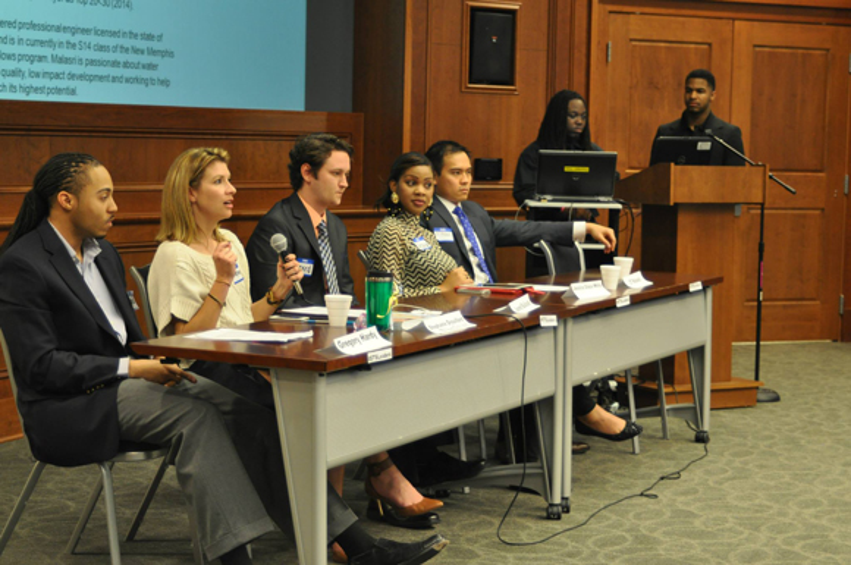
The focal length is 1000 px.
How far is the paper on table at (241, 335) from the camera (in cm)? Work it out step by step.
Opposite edges: (192, 333), (312, 337)
True size ≈ 31.7 cm
Size in pixels = √((312 - 192)² + (337 - 333)²) = 120 px
Depth = focal length × true size / size in pixels = 1000 × 31.7 / 120 = 264.2 cm
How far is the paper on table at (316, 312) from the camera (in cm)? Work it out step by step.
Opposite edges: (280, 310), (365, 313)
True size ≈ 26.4 cm
Size in pixels = √((365 - 280)² + (313 - 310)²) = 85 px
Depth = focal length × true size / size in pixels = 1000 × 26.4 / 85 = 310.6 cm
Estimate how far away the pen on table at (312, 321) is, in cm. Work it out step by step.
Opposite edges: (270, 319), (354, 322)
True size ≈ 25.2 cm
Size in pixels = √((354 - 270)² + (322 - 319)²) = 84 px
Depth = focal length × true size / size in pixels = 1000 × 25.2 / 84 = 300.0 cm
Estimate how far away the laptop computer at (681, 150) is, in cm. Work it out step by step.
Opposite edges: (651, 150), (711, 151)
True size ≈ 31.3 cm
Size in pixels = √((711 - 651)² + (151 - 150)²) = 60 px
Depth = focal length × true size / size in pixels = 1000 × 31.3 / 60 = 521.7 cm
